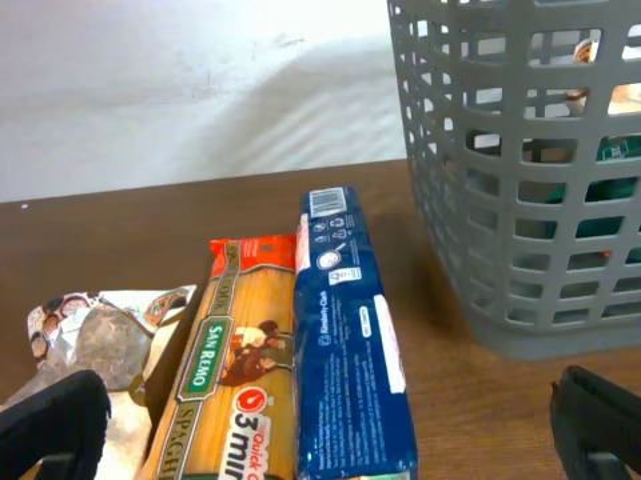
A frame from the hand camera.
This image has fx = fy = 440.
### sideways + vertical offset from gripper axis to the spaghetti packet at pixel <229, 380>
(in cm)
left: 7.4, then down: 13.2

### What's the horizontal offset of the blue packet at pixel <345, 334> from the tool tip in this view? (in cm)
right: 0.1

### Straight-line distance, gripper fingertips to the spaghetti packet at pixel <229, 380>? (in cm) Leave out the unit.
20.7

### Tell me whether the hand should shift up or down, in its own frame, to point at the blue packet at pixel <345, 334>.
down

